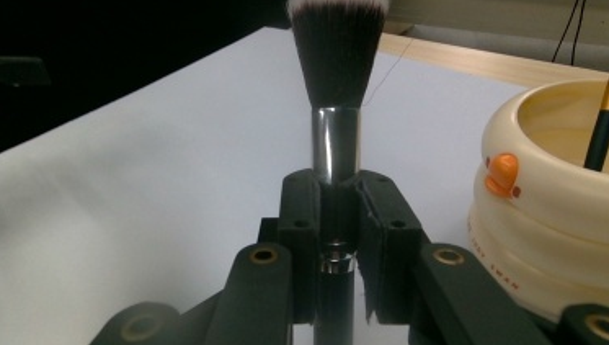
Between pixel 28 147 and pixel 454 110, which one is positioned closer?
pixel 454 110

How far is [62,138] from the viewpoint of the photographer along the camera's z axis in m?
0.467

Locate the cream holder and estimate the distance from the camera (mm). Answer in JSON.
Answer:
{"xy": [557, 219], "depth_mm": 154}

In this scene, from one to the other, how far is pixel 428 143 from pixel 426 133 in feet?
0.051

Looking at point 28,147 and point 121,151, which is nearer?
point 121,151

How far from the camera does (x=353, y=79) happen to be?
0.076m

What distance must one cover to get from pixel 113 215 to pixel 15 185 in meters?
0.169

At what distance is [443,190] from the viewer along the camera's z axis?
0.279 metres

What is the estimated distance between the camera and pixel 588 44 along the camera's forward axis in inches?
47.39

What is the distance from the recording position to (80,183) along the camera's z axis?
0.378m

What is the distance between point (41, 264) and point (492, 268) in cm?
34.6

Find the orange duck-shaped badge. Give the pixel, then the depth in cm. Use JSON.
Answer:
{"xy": [502, 174], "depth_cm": 16.6}

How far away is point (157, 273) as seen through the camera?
0.876 feet

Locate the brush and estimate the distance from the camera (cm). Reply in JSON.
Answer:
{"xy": [335, 89], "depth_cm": 7.6}

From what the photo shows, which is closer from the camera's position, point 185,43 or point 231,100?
point 231,100

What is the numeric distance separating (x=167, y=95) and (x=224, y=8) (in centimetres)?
69.4

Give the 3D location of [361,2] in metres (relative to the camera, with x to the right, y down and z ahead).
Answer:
(0.011, -0.034, 0.071)

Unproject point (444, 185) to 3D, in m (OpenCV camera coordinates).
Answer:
(0.112, 0.010, 0.283)

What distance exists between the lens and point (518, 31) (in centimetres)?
133.0

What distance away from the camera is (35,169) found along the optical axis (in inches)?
16.51
